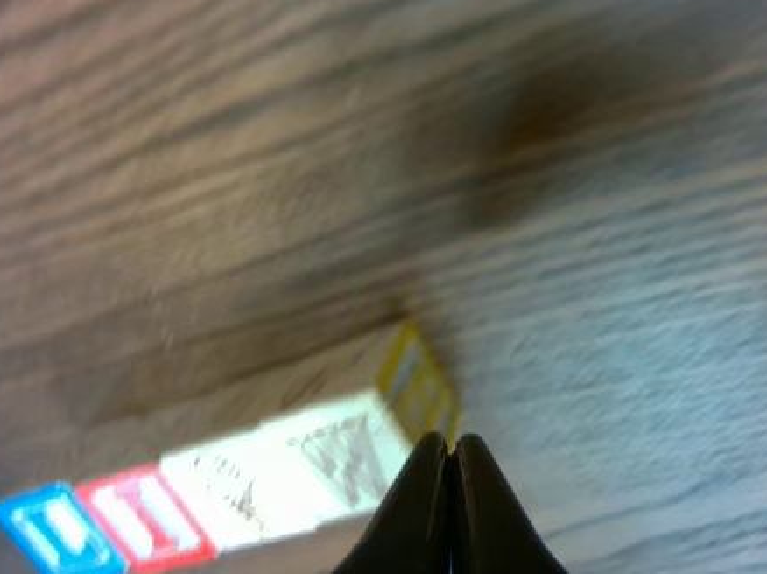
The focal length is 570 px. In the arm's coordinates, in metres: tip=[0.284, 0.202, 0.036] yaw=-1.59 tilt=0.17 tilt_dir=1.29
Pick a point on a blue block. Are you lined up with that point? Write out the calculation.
Blue block: pixel (42, 518)
Going straight down, the gripper lands at: (479, 333)
Error right in the picture ≈ -0.109 m
Error up in the picture ≈ -0.051 m
Picture right, in the arm's axes = (cos(yaw), sin(yaw)) = (cos(-1.59), sin(-1.59)) = (-0.019, -1.000)
Picture up, in the arm's axes = (-sin(yaw), cos(yaw)) = (1.000, -0.019)
Move = error right × picture right + error up × picture up = -0.109 × (-0.019, -1.000) + (-0.051) × (1.000, -0.019) = (-0.049, 0.110) m
New position = tip + move = (0.284, 0.202) + (-0.049, 0.110) = (0.235, 0.312) m
Length of the move = √((-0.049)² + 0.110²) = 0.120 m
Lined up (within 0.02 m)? 0.120 ≥ 0.02, so no
